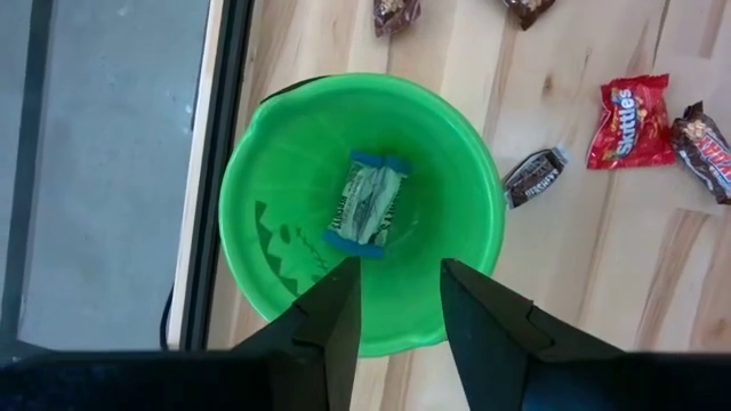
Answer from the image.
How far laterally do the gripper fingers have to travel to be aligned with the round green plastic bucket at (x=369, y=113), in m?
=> left: 0.010
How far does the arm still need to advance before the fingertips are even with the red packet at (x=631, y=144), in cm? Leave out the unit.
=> 21.8
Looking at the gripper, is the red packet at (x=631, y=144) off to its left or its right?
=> right
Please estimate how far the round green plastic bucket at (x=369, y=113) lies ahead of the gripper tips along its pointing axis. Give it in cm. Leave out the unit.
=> 16.6
